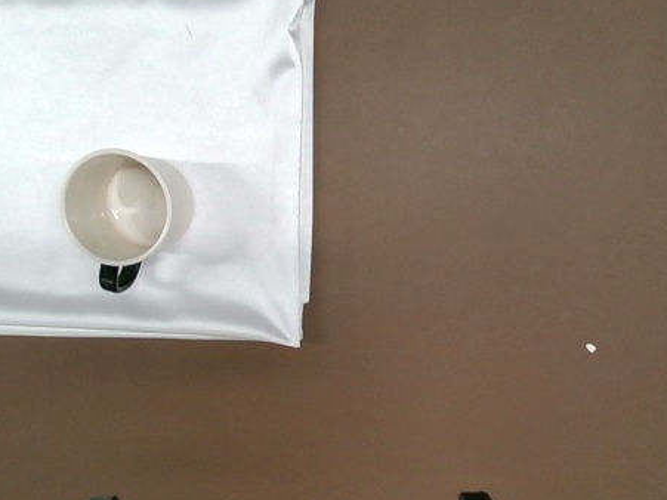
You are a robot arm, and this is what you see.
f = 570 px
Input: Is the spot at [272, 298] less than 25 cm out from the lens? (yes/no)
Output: no
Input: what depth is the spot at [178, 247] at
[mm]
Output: about 554 mm
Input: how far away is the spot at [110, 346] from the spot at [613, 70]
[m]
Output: about 0.548 m
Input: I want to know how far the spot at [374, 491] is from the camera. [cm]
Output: about 58.2 cm
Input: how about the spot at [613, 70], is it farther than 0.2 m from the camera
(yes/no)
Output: yes
